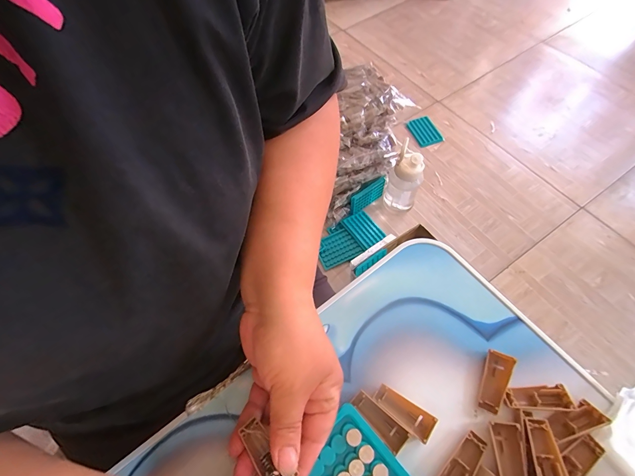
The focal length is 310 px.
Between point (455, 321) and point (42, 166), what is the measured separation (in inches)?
12.25

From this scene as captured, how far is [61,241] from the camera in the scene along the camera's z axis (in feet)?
0.54

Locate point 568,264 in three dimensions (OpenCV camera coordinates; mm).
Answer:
(690, 74, 837)

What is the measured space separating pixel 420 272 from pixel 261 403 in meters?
0.19

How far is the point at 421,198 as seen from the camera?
969 millimetres

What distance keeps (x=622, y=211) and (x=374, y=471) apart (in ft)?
3.71

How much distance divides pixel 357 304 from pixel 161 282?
0.567 feet

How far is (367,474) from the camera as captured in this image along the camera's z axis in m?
0.22

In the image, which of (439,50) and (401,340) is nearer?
(401,340)

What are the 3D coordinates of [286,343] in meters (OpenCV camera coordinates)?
(-0.020, 0.071, 0.206)

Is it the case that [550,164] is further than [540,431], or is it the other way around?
[550,164]

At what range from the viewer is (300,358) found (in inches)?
8.11

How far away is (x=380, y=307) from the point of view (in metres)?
0.29

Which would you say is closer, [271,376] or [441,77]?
[271,376]

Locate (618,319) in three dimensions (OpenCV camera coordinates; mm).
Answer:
(763, 209, 767)

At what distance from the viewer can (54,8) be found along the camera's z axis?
0.405 feet

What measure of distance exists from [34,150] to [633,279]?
119.5 cm

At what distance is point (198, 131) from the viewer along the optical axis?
0.581 ft

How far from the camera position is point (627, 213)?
0.90 meters

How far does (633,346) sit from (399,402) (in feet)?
2.83

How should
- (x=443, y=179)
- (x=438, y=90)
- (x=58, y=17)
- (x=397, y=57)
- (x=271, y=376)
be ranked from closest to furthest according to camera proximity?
(x=58, y=17) → (x=271, y=376) → (x=443, y=179) → (x=438, y=90) → (x=397, y=57)

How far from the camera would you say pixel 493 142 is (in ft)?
3.47

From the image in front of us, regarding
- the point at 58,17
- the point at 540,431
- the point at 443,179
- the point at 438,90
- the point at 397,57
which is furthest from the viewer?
the point at 397,57
